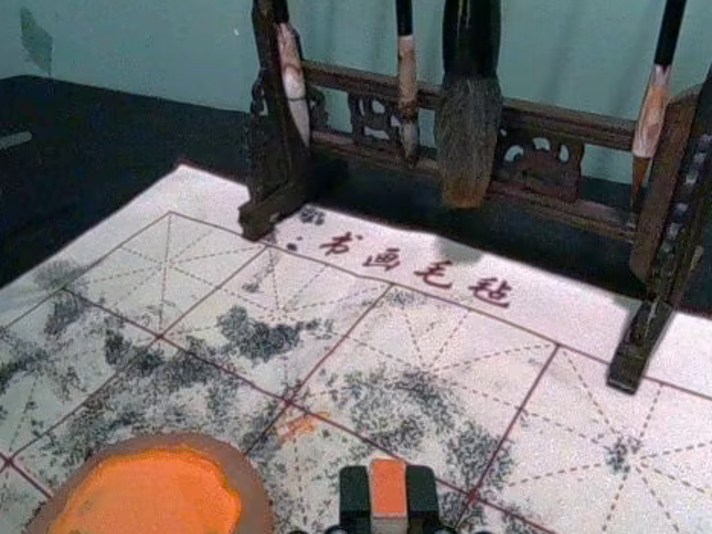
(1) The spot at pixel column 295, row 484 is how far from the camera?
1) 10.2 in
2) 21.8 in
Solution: 1
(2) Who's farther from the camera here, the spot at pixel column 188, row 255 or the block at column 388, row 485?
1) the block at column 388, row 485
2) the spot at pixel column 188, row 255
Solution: 2
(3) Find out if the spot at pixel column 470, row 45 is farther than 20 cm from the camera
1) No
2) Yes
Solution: 2
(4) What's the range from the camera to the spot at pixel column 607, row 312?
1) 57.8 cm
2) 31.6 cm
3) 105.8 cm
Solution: 2
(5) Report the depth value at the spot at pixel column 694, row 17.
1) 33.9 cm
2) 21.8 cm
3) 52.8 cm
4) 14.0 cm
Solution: 1
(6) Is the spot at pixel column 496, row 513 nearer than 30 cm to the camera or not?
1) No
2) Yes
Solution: 2
